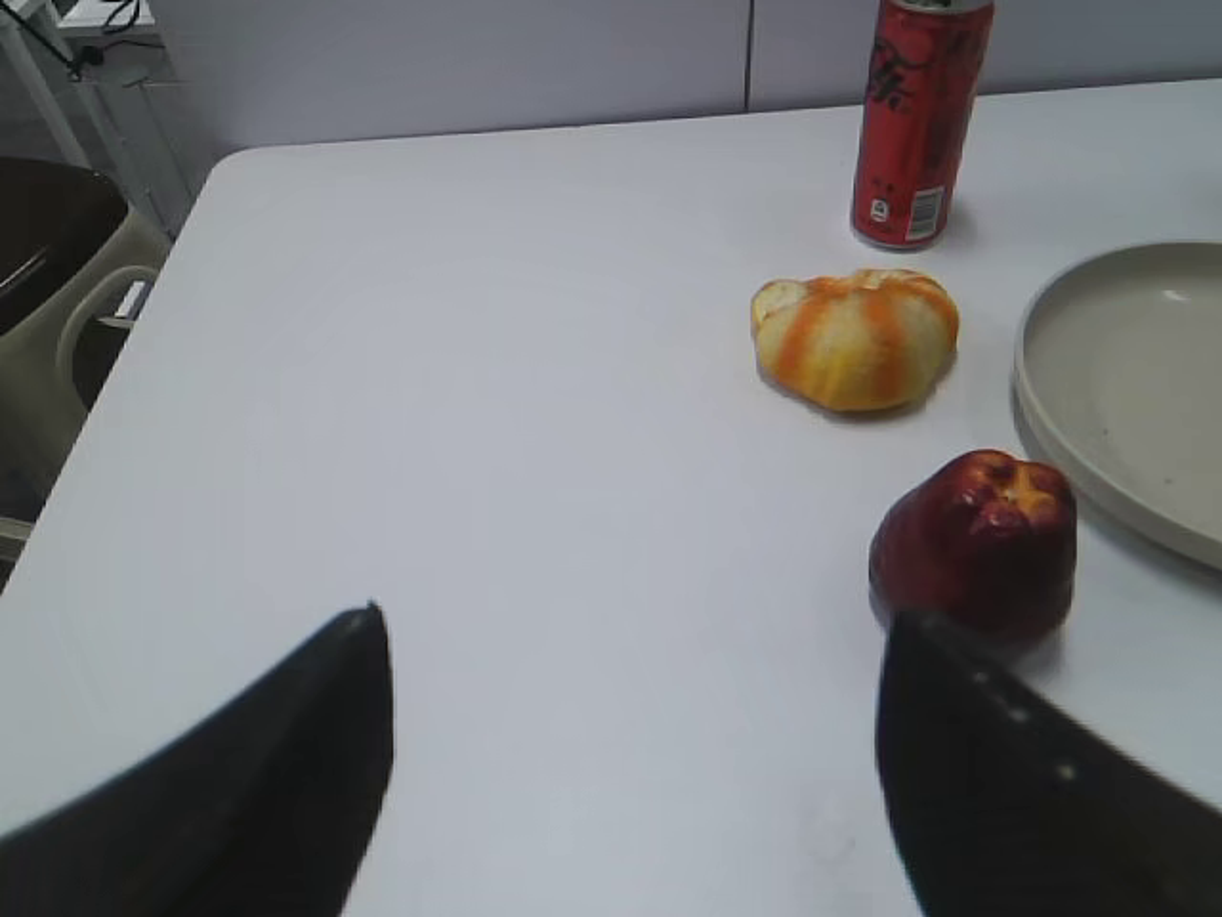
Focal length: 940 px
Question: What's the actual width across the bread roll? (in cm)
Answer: About 9.4 cm.

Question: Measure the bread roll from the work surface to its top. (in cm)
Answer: About 4.5 cm.

